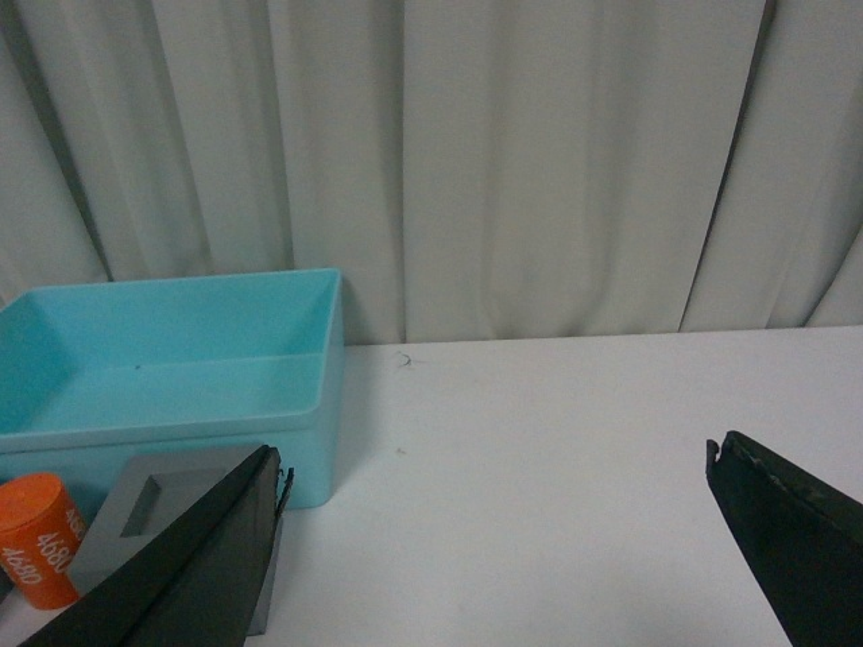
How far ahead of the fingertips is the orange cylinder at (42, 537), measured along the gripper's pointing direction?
14 cm
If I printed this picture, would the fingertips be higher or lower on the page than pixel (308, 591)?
higher
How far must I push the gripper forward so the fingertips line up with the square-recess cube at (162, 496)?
17 cm
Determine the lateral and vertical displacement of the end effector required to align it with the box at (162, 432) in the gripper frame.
left 19 cm, down 17 cm
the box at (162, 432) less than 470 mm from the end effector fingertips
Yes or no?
yes
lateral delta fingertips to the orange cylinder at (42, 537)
left 25 cm
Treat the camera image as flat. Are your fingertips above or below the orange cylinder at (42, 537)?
above
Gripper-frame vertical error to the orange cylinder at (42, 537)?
down 20 cm
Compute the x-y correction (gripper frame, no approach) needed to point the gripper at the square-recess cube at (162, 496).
left 18 cm, down 20 cm
